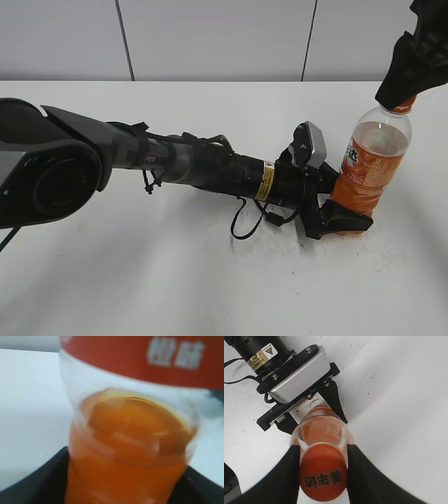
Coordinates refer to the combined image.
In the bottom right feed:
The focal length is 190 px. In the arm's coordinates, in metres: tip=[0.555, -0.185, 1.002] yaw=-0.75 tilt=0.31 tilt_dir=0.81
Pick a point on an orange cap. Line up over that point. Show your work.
Orange cap: pixel (323, 471)
Going straight down, the gripper lands at: (324, 460)
Error right in the image ≈ -0.001 m
Error up in the image ≈ -0.001 m
Image right, in the arm's axes = (cos(yaw), sin(yaw)) = (cos(-0.75), sin(-0.75)) = (0.732, -0.682)
Image up, in the arm's axes = (-sin(yaw), cos(yaw)) = (0.682, 0.732)
Move = error right · image right + error up · image up = -0.001 · (0.732, -0.682) + (-0.001) · (0.682, 0.732) = (-0.001, 0.000) m
Goal = tip + move = (0.555, -0.185) + (-0.001, 0.000) = (0.554, -0.185) m
Length of the move = √((-0.001)² + 0.000²) = 0.001 m
Lined up before moving (within 0.02 m)? 0.001 < 0.02, so yes
